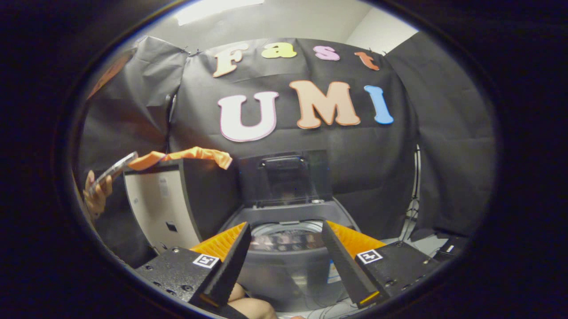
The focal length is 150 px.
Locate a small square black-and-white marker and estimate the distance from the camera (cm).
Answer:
[206,261], 5.9 cm

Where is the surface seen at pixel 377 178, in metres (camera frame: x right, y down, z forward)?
(0.455, 0.078, 0.632)

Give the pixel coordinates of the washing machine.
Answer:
(284,261)

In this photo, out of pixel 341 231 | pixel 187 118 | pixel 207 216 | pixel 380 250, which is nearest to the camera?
pixel 380 250

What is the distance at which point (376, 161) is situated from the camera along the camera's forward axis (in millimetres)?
631

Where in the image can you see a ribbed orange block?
[222,244]

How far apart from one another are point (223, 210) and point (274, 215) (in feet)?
0.645

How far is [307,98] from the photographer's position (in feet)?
1.984

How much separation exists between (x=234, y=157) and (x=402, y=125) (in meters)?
0.943

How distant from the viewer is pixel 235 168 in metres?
0.590

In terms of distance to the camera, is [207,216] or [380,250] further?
[207,216]

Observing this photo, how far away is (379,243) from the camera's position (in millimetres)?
80

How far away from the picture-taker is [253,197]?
1.906 feet

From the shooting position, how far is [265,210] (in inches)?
20.72

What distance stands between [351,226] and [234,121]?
2.098 ft

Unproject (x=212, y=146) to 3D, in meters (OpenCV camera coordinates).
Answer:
(-0.333, -0.095, 0.587)

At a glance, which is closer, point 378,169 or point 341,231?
point 341,231

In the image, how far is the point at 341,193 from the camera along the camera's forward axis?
2.077 feet

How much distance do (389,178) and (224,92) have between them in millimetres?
1017

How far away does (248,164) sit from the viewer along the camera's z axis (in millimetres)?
579
